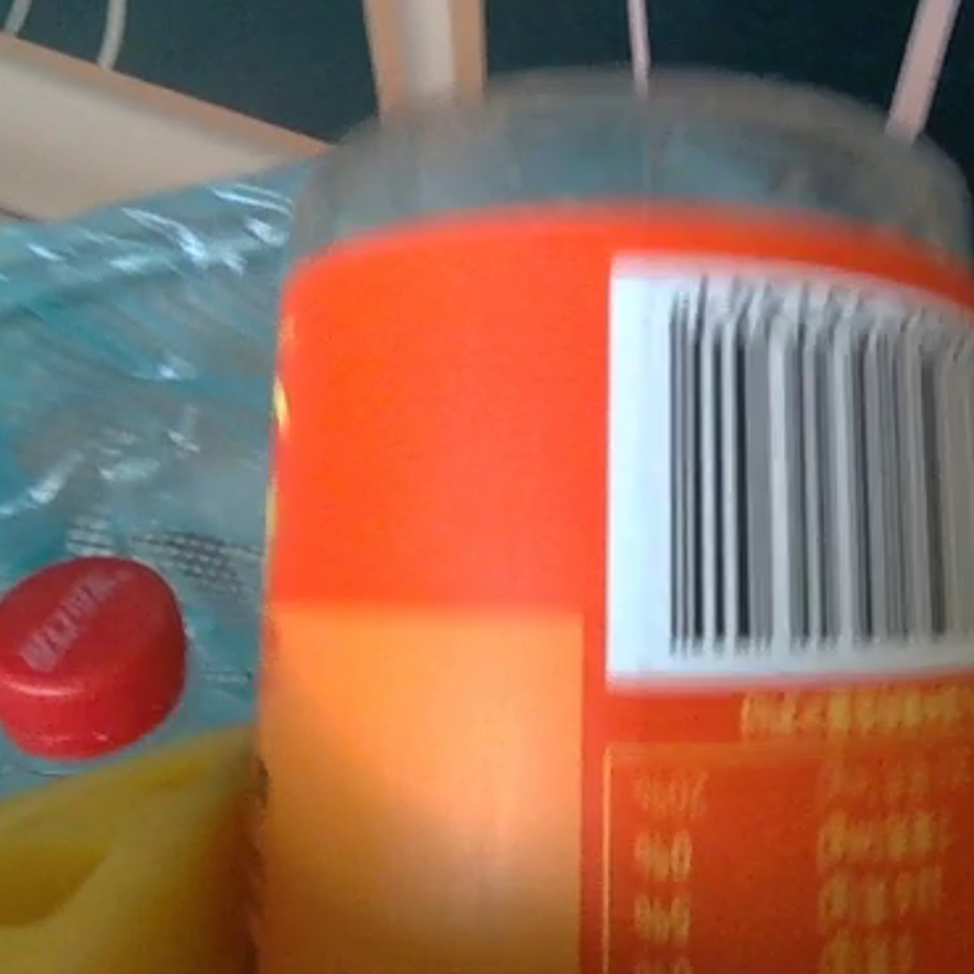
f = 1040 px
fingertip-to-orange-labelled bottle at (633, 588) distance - 3.8cm
